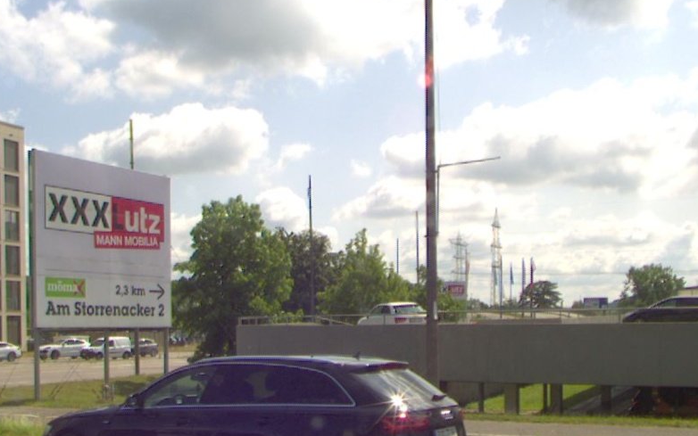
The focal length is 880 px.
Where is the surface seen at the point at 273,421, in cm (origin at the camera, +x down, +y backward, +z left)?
(176, -774, 68)

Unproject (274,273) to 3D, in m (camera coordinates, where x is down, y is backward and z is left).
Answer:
(2.30, -37.86, 3.23)

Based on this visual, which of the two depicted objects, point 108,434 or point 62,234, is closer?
point 108,434

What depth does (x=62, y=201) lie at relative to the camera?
72.1 feet

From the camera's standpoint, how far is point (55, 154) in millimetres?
21886

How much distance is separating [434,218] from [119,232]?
36.5ft

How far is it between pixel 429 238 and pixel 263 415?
27.1 ft

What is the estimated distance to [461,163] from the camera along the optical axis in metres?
15.5

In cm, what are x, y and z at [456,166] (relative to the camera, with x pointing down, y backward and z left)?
(-83, -1553, -184)

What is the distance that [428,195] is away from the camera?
15728 millimetres

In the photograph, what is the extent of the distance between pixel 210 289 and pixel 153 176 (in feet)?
38.4

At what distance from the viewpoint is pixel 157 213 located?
25.1m

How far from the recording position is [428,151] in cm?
1584

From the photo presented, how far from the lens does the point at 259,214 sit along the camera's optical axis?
37620mm

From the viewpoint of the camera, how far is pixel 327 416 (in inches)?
297

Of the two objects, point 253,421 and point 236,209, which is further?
point 236,209

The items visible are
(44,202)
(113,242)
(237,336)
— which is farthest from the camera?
(237,336)

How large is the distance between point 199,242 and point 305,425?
29.7m

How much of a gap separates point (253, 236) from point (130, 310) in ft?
44.5

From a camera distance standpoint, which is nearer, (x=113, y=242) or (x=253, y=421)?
(x=253, y=421)

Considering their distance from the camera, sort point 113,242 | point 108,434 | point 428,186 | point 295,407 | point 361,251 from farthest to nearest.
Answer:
1. point 361,251
2. point 113,242
3. point 428,186
4. point 108,434
5. point 295,407

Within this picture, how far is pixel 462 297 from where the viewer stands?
226 ft

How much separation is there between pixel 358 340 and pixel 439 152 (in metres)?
11.4
